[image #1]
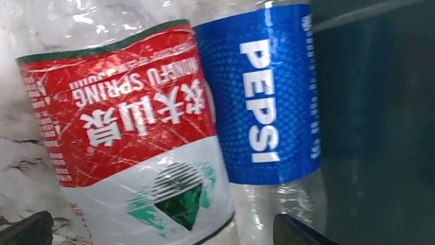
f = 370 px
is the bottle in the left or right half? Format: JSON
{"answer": "left"}

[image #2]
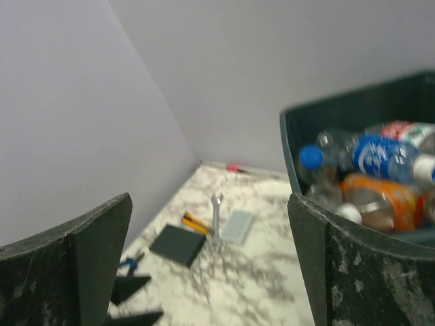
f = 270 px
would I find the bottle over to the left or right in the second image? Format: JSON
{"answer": "right"}

